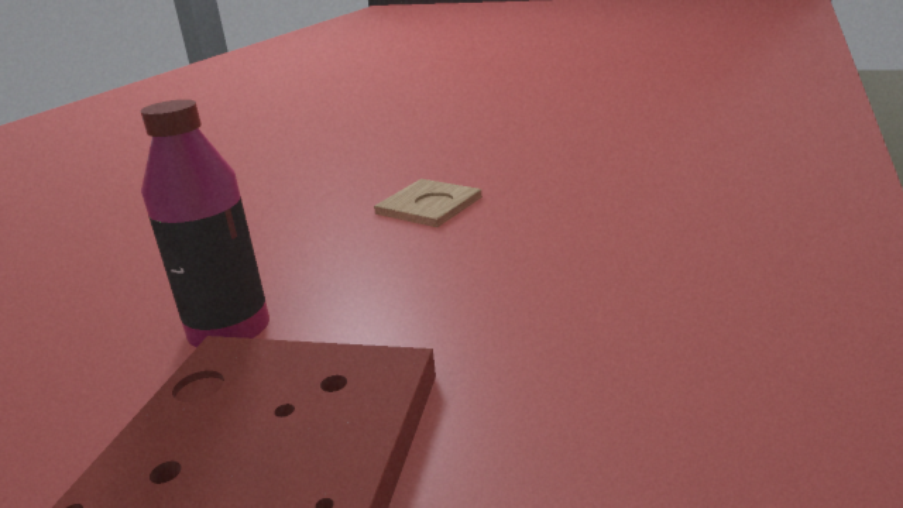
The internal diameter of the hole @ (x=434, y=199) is 3.4 cm.
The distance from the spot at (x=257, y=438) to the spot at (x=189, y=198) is 14.4 cm.
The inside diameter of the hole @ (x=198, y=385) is 2.7 cm.
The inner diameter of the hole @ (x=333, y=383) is 1.4 cm.
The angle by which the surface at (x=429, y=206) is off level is 6°.
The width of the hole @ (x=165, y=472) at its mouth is 1.4 cm.
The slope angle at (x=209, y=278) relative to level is 90°.
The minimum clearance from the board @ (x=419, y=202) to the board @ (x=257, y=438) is 19.5 cm.
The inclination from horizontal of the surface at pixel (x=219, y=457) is 0°.
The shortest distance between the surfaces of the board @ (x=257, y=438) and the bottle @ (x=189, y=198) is 1.3 cm.
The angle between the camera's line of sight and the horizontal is 27°.
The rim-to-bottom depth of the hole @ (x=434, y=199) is 0.3 cm.
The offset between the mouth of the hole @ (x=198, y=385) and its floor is 0.5 cm.
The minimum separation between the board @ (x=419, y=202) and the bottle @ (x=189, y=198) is 15.8 cm.
